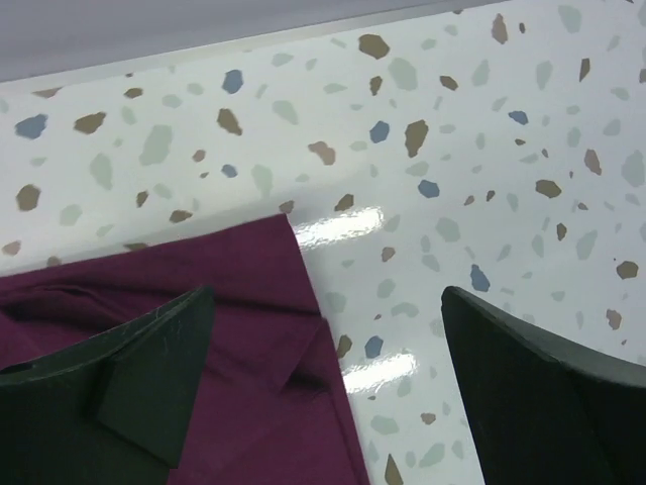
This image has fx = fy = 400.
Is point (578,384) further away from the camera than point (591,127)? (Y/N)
N
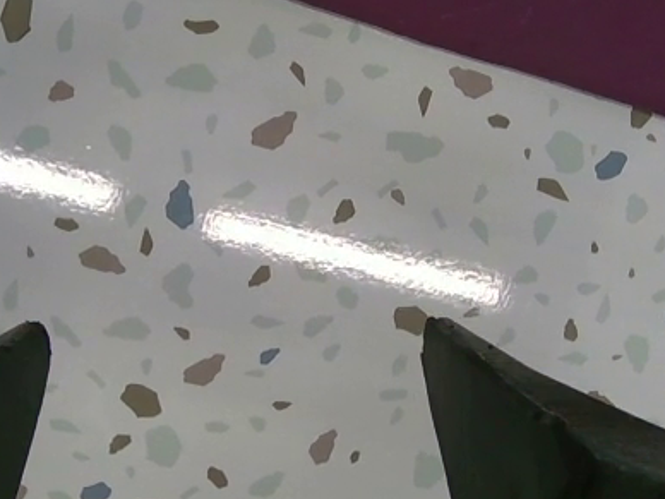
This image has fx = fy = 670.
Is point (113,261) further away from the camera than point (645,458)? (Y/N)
Y
